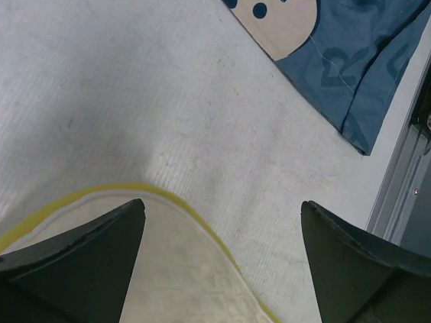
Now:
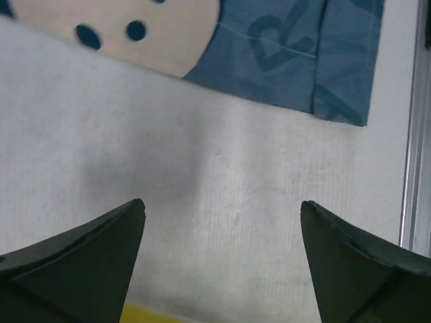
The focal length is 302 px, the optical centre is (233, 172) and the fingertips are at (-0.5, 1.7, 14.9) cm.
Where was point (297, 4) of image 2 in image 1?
[361, 51]
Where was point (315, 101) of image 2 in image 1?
[345, 123]
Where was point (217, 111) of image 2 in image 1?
[284, 98]
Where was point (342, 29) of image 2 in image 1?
[375, 82]
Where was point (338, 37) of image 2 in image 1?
[371, 87]
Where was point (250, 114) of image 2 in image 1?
[302, 112]
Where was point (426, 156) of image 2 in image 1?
[388, 199]
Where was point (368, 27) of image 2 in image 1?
[389, 89]
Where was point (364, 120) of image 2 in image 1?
[370, 151]
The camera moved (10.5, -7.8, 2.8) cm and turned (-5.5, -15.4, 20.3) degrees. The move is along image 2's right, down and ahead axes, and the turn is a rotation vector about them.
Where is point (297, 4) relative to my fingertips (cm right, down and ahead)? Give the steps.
Match in image 1: (361, 51)
Lens distortion: small
Corrected for the turn = (361, 51) rotated by (5.5, 15.4, -20.3) degrees = (410, -67)
Disparity in x = 410 - 297 = 113 px
Pixels from centre = 410 - 233 = 177 px
Depth = (focal length * move right - pixels from centre * move ahead) / disparity = (302 * 10.5 - 177 * 2.8) / 113 = (3171 - 495.6) / 113 = 2675.4 / 113 = 23.7 cm
Right of the camera ≈ 5.1 cm
Down from the camera ≈ -13.4 cm
From the fingertips = (right, down, depth) - fingertips = (5.1, -13.4, 23.7) - (-0.5, 1.7, 14.9) = (5.6, -15.1, 8.8) cm
Is that point where the fingertips would close? no
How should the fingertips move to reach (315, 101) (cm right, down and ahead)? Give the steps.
Match in image 1: (345, 123)
Lens distortion: small
Corrected for the turn = (345, 123) rotated by (5.5, 15.4, -20.3) degrees = (418, 25)
Disparity in x = 418 - 315 = 103 px
Pixels from centre = 418 - 233 = 185 px
Depth = (focal length * move right - pixels from centre * move ahead) / disparity = (302 * 10.5 - 185 * 2.8) / 103 = (3171 - 518) / 103 = 2653 / 103 = 25.8 cm
Right of the camera = (x - centre x) * depth / focal length = (315 - 233) * 25.8 / 302 = 7.0 cm
Down from the camera = (y - centre y) * depth / focal length = (101 - 172) * 25.8 / 302 = -6.1 cm
From the fingertips = (right, down, depth) - fingertips = (7.0, -6.1, 25.8) - (-0.5, 1.7, 14.9) = (7.5, -7.8, 10.9) cm
Is that point where the fingertips would close? no
